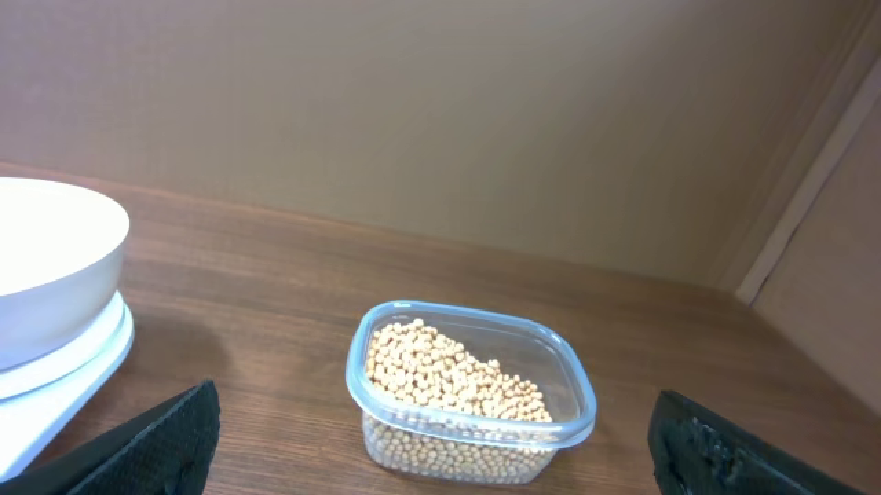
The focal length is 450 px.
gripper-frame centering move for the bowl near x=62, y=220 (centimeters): 28 to the left and 5 down
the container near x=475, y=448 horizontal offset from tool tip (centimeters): 2 to the right
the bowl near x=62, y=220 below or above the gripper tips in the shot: above
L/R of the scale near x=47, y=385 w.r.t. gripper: left
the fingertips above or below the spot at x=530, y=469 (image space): above
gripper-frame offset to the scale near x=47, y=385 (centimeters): 23 to the left, 12 down and 13 forward
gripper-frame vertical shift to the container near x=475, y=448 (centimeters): 15 down
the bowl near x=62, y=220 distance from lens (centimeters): 33
